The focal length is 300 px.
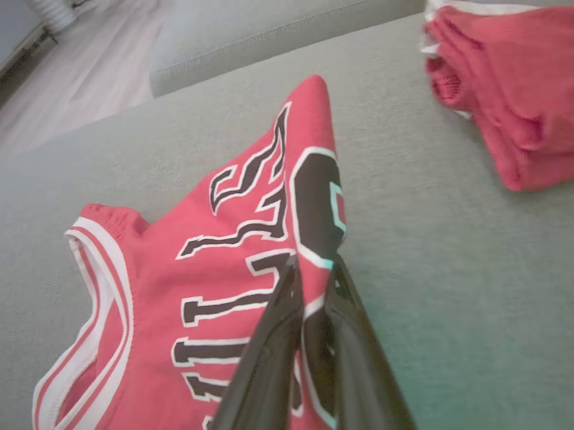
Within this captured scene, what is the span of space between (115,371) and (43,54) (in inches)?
134.02

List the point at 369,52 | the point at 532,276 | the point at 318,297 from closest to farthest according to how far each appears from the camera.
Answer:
1. the point at 318,297
2. the point at 532,276
3. the point at 369,52

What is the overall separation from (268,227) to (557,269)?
157 mm

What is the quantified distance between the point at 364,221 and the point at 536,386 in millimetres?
124

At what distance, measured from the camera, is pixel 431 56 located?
9.27 inches

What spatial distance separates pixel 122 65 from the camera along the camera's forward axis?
1.74 m

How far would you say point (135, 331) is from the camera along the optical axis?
158 millimetres

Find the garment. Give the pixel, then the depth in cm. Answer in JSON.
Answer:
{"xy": [214, 257], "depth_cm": 12.8}

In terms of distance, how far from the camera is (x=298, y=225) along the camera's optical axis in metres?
0.09

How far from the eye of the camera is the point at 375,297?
165 mm

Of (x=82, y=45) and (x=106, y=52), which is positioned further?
(x=82, y=45)

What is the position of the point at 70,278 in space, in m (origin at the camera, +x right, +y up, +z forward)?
(-0.179, -0.053, 0.251)

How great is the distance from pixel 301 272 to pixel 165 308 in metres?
0.09

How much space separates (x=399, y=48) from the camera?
0.976 feet

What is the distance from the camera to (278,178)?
122mm

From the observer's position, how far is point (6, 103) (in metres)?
2.14

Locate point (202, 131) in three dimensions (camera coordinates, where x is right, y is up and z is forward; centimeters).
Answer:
(-8.4, 8.3, 30.8)

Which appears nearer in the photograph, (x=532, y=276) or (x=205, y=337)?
(x=205, y=337)
